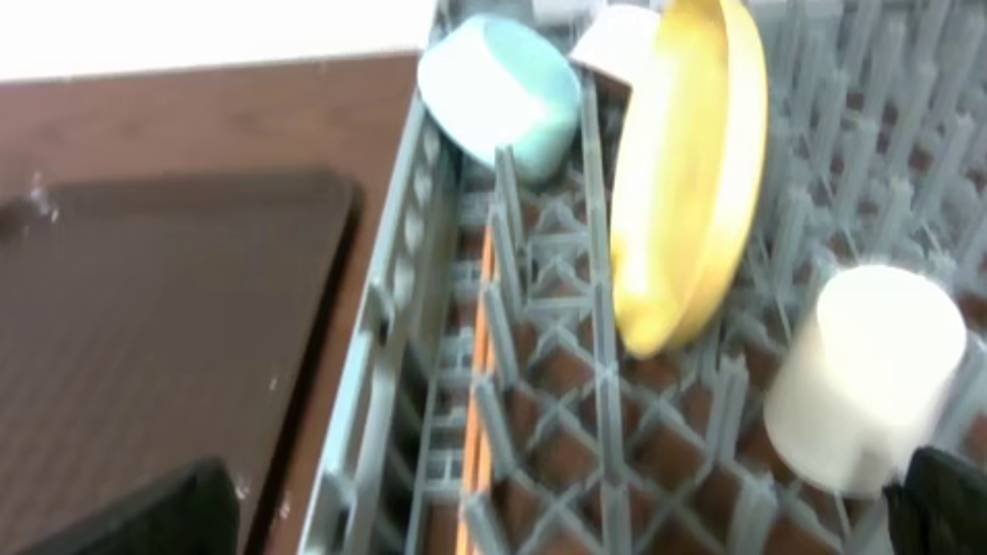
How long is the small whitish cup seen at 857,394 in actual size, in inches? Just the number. 4.1
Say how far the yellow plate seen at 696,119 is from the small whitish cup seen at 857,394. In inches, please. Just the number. 6.7
